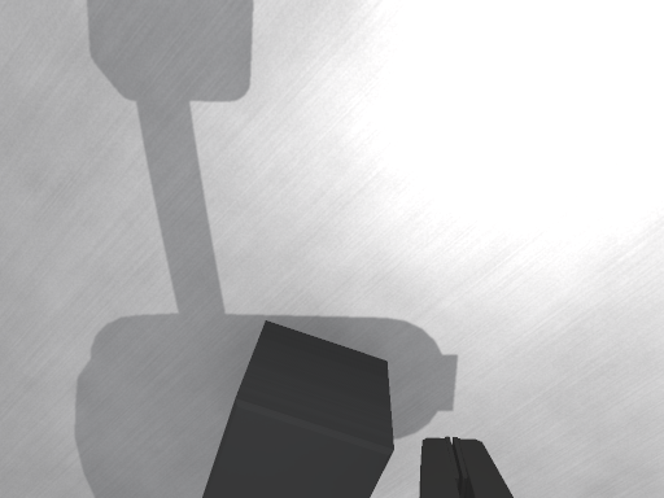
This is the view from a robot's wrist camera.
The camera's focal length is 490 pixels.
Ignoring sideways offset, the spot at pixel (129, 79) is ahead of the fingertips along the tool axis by 4.2 centimetres.
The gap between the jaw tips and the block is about 4.3 centimetres.
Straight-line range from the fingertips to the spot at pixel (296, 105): 11.0 centimetres.
